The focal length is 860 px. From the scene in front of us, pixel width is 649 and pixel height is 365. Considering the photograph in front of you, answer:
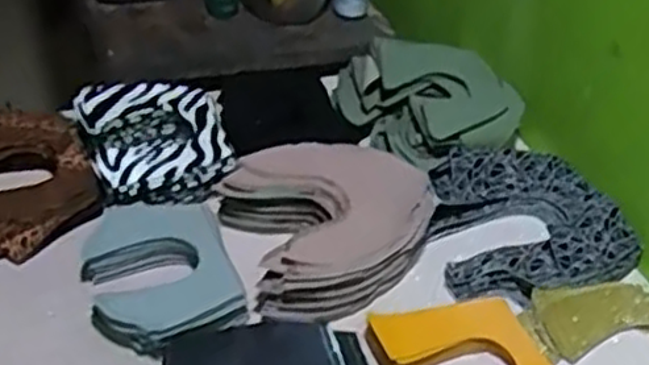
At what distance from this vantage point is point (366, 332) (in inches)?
27.82

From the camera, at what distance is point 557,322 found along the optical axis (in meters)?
0.728

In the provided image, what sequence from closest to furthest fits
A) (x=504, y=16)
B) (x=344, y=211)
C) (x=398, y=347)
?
(x=398, y=347) → (x=344, y=211) → (x=504, y=16)

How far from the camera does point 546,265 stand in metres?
0.763

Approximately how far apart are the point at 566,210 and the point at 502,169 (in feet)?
0.248

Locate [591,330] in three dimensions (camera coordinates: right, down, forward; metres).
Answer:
(0.232, 0.128, 0.733)

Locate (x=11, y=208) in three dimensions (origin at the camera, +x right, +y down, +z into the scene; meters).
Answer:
(-0.287, 0.025, 0.797)

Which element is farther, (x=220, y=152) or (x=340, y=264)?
(x=220, y=152)

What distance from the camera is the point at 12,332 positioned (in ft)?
2.330

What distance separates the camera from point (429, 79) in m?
0.923

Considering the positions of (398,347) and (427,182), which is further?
(427,182)

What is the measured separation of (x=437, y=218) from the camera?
81.5cm

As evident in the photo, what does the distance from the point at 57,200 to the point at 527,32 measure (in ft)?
1.698

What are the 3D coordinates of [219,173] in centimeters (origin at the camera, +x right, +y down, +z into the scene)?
(-10.1, -0.8, 82.7)

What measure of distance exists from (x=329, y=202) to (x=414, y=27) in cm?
42.0

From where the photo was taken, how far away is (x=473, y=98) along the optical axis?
0.910m

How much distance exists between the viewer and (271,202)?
0.799 metres

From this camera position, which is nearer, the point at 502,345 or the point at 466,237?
the point at 502,345

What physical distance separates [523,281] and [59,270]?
0.409 meters

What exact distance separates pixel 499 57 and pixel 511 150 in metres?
0.155

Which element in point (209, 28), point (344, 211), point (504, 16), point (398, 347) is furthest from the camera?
point (209, 28)

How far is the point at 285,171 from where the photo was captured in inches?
32.02

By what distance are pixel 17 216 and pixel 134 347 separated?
0.189 m
